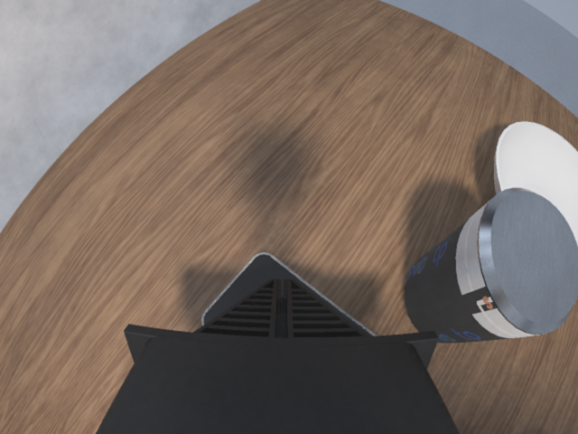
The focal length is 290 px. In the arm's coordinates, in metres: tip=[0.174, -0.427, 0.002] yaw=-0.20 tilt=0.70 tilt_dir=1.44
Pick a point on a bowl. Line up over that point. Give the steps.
Bowl: pixel (539, 166)
Spot straight below the gripper: (284, 295)
Offset right in the picture ≈ 0.273 m
Offset up in the picture ≈ 0.121 m
Picture right, in the arm's axes = (cos(yaw), sin(yaw)) = (cos(-0.20), sin(-0.20)) = (0.980, -0.199)
Picture up, in the arm's axes = (-sin(yaw), cos(yaw)) = (0.199, 0.980)
Move = offset right × picture right + offset up × picture up = 0.273 × (0.980, -0.199) + 0.121 × (0.199, 0.980) = (0.292, 0.064) m
Target = tip + move = (0.174, -0.427) + (0.292, 0.064) = (0.466, -0.363) m
Length of the move = √(0.292² + 0.064²) = 0.299 m
Lined up before the move (within 0.02 m)? 0.299 ≥ 0.02, so no
